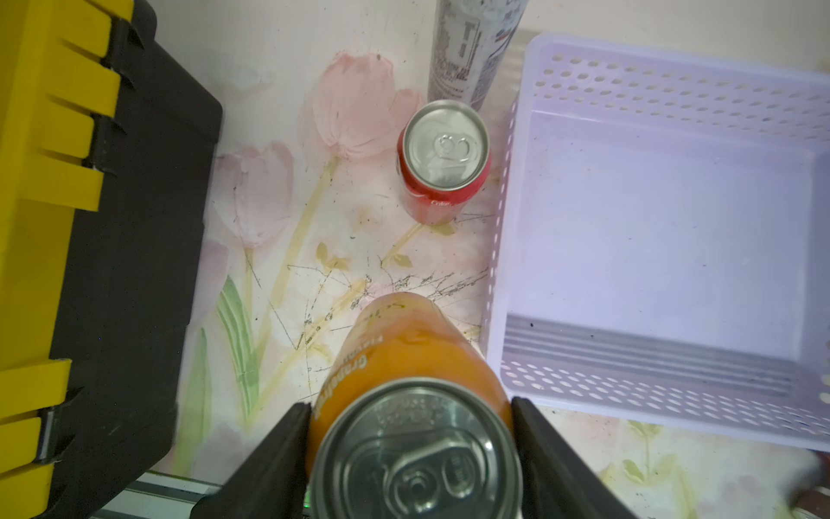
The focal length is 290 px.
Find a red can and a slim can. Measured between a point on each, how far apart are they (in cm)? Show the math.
Red can: pixel (445, 139), depth ~ 18.4 cm
Slim can: pixel (413, 447), depth ~ 7.5 cm
Gap across the image ~ 11.6 cm
Depth gap = 18.4 - 7.5 = 10.9 cm
Straight-line distance = sqrt(gap across the image**2 + depth gap**2) = sqrt(11.6**2 + 10.9**2) = 15.9 cm
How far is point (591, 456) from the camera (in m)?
0.282
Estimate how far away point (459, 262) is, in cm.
29.3
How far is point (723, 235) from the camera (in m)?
0.292
